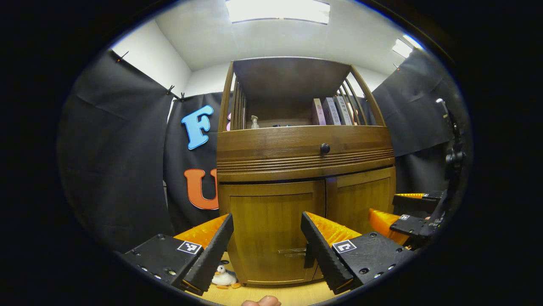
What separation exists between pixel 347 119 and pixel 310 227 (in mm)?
611

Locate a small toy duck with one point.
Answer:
(224, 277)

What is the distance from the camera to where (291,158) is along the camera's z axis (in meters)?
0.31

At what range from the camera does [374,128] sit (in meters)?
0.32

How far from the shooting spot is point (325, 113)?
622mm

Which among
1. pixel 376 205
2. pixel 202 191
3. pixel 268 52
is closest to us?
pixel 376 205

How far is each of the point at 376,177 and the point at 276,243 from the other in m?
0.34

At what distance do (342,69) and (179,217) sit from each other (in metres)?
1.31

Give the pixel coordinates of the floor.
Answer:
(293, 293)

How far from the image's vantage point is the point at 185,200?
637 millimetres

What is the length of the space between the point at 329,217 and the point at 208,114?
0.91m

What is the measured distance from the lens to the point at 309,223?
0.11 metres

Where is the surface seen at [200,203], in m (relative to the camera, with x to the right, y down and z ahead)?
(-0.393, 0.309, 0.647)

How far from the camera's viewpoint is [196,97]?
850 mm

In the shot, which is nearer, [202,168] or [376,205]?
[376,205]

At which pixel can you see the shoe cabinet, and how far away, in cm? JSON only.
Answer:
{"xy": [306, 169], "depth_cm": 30.0}

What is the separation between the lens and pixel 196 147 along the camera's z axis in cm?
73.0

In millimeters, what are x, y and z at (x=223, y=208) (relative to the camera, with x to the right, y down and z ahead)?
(-113, 147, 289)

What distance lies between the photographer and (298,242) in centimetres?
28.2
